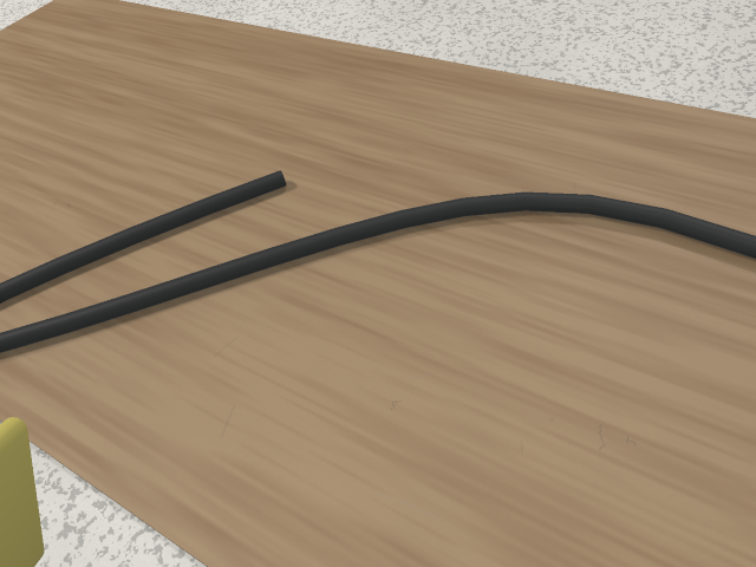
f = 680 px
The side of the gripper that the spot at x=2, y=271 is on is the left.
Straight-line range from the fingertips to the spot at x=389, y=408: 3.1 inches.
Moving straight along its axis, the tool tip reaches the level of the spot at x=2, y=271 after 5.5 inches.
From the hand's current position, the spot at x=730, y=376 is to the right.
